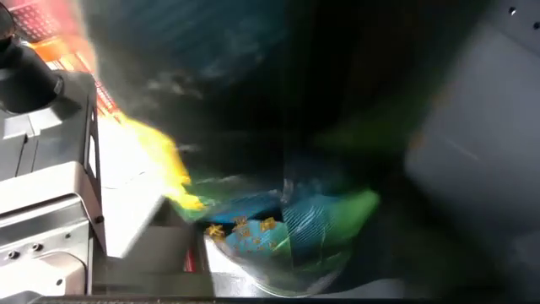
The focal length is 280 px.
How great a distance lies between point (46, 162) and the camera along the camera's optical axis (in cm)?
36.7

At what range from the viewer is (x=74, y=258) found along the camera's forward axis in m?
0.313

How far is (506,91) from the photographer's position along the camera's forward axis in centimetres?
21.1

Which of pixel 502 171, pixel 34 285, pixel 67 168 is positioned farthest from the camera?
pixel 67 168

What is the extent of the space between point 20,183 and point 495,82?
1.675 feet

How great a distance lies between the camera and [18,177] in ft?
1.139

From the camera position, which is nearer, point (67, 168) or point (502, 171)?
point (502, 171)

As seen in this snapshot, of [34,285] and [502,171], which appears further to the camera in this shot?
[34,285]

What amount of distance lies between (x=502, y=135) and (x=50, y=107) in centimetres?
53.5

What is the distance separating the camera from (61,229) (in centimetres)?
33.6

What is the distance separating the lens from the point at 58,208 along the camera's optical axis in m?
0.338

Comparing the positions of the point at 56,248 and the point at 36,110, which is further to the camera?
the point at 36,110

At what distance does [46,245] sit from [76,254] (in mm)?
37

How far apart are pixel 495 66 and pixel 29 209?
50.4 centimetres

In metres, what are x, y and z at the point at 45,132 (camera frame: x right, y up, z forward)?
(-0.322, 0.025, 0.397)

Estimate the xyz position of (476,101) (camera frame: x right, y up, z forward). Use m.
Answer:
(0.154, 0.035, 0.205)

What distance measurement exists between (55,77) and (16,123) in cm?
8.6

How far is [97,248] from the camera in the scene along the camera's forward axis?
0.339 meters

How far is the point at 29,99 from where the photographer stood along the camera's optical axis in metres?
0.394

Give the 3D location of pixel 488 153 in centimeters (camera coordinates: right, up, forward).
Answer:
(14.9, -0.3, 18.7)

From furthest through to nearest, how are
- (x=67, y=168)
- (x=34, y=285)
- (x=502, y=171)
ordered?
(x=67, y=168) > (x=34, y=285) > (x=502, y=171)

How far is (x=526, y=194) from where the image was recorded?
172mm

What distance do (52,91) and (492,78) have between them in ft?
1.761
